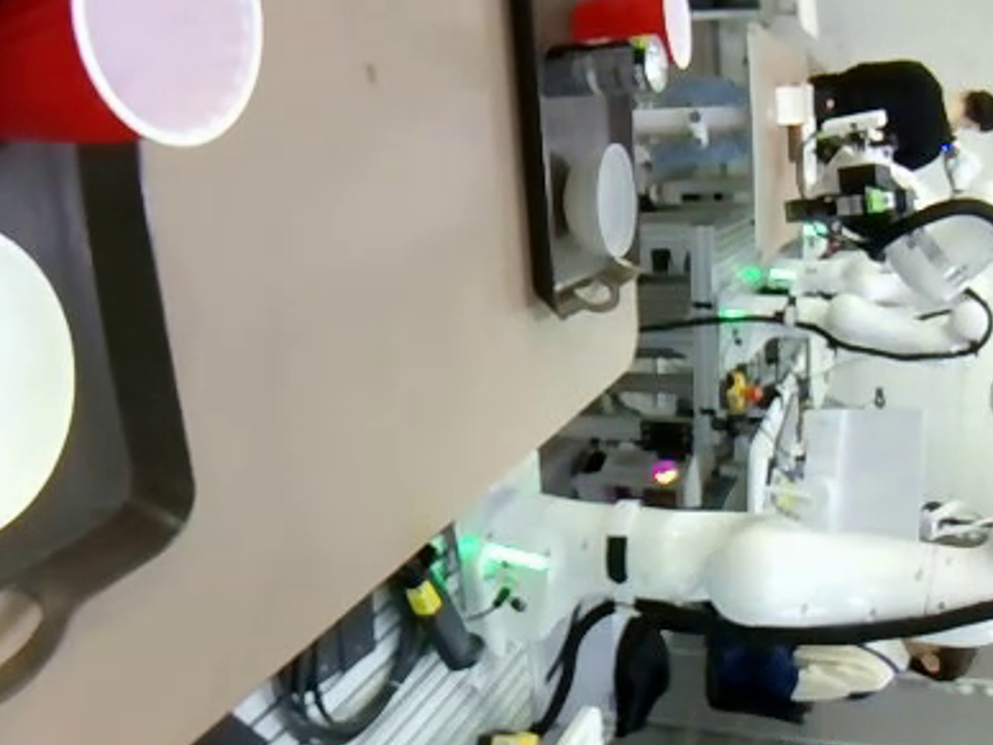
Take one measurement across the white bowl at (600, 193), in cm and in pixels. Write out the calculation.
Real size: about 11.8 cm
Edges: (600, 154), (600, 254)
Size in the image = 254 - 154 = 100 px
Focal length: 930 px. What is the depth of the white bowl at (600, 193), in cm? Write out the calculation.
Depth = focal length * real size / size in the image = 930 * 11.8 / 100 = 109.7 cm
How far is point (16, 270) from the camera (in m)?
0.327
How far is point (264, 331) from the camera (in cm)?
61.3
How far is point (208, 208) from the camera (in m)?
0.539
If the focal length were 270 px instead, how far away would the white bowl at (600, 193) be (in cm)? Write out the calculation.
Depth = focal length * real size / size in the image = 270 * 11.8 / 100 = 31.9 cm
